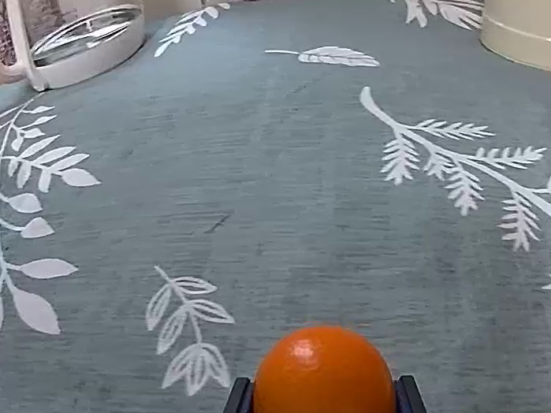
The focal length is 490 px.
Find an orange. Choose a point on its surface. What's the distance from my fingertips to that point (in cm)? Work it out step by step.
Where the fingertips would meet: pixel (328, 401), depth ≈ 12.9 cm
Orange: pixel (322, 385), depth ≈ 10.1 cm
Ahead = object depth - fingertip depth = 10.1 - 12.9 = -2.8 cm
Right of the fingertips ≈ -0.2 cm
Down from the fingertips ≈ -1.1 cm
Total distance = √(ahead² + right² + down²) = √((-2.8)² + (-0.2)² + (-1.1)²) = 3.0 cm
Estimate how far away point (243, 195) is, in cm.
25.8
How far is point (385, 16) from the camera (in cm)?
44.7
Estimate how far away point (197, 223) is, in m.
0.25
